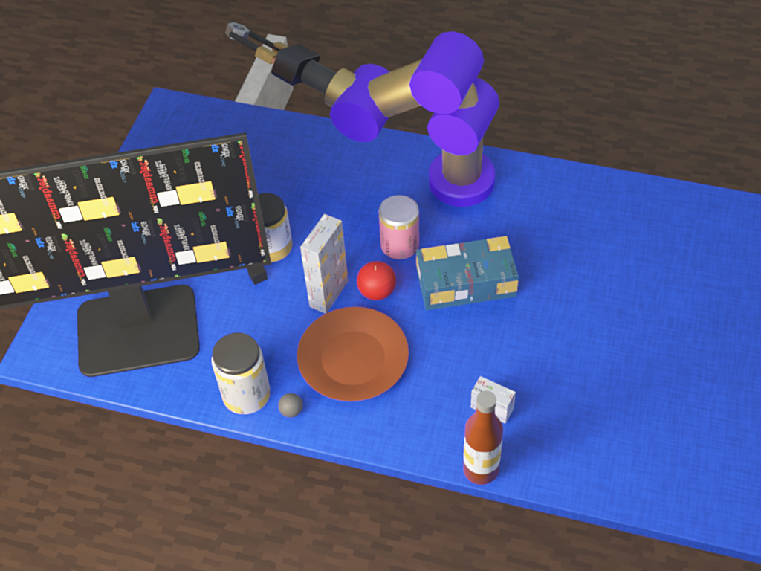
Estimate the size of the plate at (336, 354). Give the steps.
Physical size ≈ 19.8 cm
Edges: (297, 354), (408, 354)
Size in pixels = 408 − 297 = 111 px
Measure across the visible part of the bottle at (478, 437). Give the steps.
Physical size ≈ 5.8 cm
Edges: (464, 436), (501, 439)
Size in pixels = √((501 − 464)² + (439 − 436)²) = 37 px
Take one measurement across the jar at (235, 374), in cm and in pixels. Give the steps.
Physical size ≈ 8.1 cm
Edges: (217, 379), (265, 367)
Size in pixels = √((265 − 217)² + (379 − 367)²) = 49 px
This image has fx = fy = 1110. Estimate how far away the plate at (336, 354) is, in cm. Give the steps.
Distance = focal length × physical size ÷ size in pixels = 1110 × 19.8 ÷ 111 = 198.0 cm
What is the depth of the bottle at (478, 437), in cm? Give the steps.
Distance = focal length × physical size ÷ size in pixels = 1110 × 5.8 ÷ 37 = 174.0 cm
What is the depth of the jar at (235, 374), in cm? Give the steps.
Distance = focal length × physical size ÷ size in pixels = 1110 × 8.1 ÷ 49 = 183.5 cm
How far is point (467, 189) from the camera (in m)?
2.186
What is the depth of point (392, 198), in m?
2.082
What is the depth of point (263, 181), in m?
2.264
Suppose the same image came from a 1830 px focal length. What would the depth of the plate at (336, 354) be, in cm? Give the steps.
Distance = focal length × physical size ÷ size in pixels = 1830 × 19.8 ÷ 111 = 326.4 cm
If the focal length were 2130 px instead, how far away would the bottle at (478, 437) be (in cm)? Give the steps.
Distance = focal length × physical size ÷ size in pixels = 2130 × 5.8 ÷ 37 = 333.9 cm
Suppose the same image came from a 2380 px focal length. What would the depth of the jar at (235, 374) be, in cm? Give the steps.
Distance = focal length × physical size ÷ size in pixels = 2380 × 8.1 ÷ 49 = 393.4 cm
